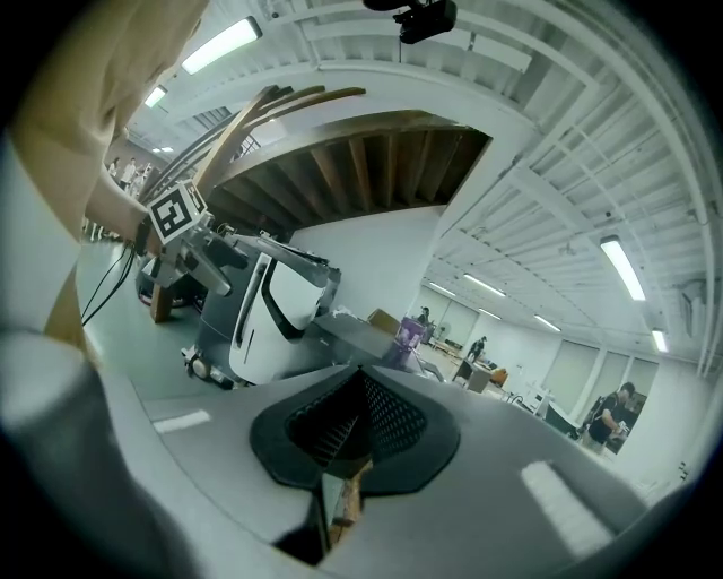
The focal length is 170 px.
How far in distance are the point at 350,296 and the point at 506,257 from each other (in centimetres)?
277.5

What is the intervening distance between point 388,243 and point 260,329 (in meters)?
1.730

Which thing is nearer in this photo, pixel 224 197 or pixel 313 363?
pixel 313 363

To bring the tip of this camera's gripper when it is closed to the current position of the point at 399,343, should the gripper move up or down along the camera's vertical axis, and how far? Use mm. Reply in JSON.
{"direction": "down", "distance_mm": 327}

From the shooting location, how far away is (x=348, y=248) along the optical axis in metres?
2.172

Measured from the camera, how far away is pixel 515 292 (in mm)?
3486

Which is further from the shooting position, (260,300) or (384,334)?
(384,334)

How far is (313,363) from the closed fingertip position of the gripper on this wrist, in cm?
72.2

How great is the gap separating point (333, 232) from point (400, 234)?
0.871 m

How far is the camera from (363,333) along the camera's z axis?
0.937 meters

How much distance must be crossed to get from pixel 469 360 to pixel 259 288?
17.089 feet

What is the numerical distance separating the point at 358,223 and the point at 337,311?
4.679 ft

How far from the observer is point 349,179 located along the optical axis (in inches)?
58.28

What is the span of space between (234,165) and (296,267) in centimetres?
109.7

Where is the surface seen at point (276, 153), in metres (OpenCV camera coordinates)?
(-0.607, -0.930, 0.974)

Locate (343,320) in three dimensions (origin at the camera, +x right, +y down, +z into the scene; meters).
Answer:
(-0.103, 0.225, 1.010)

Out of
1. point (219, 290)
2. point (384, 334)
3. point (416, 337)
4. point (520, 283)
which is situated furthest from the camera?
point (520, 283)

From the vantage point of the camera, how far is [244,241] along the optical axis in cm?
87.7

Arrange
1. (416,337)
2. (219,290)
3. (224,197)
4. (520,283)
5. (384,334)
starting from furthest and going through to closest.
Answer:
(520,283) → (224,197) → (384,334) → (416,337) → (219,290)

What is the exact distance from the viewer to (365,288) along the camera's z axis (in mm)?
2145

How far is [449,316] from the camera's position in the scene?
5661mm

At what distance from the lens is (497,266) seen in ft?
9.679

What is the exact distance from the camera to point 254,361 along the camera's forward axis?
2.892 feet

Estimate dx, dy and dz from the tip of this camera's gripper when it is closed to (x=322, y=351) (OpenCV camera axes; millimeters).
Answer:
(-164, 249, 612)

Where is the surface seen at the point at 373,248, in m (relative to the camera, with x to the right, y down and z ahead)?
(0.156, -0.445, 2.140)

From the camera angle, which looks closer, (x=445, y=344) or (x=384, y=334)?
(x=384, y=334)

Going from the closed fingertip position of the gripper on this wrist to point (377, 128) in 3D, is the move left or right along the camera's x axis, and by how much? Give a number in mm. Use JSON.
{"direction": "right", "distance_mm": 116}
